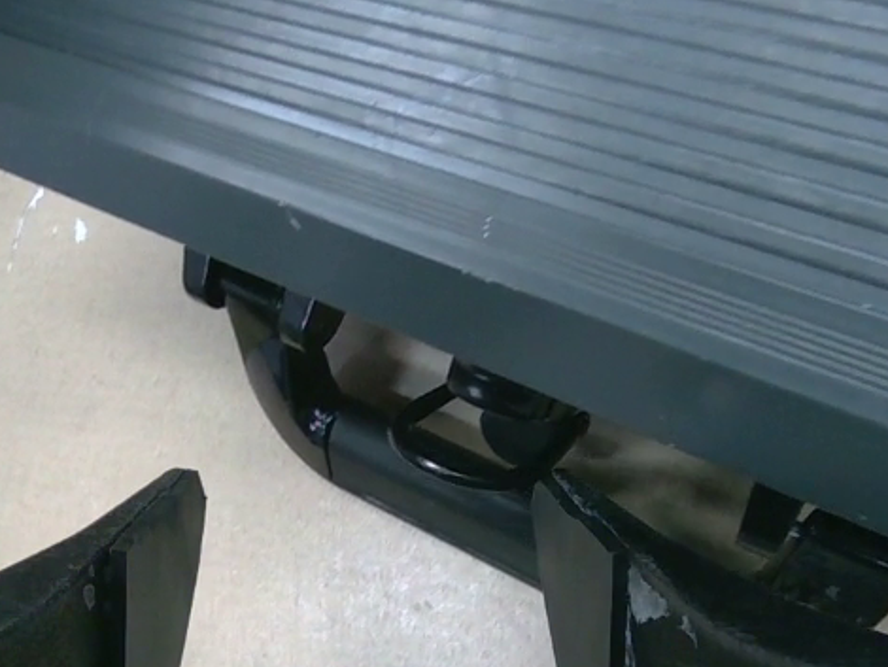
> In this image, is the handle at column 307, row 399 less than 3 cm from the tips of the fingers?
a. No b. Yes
a.
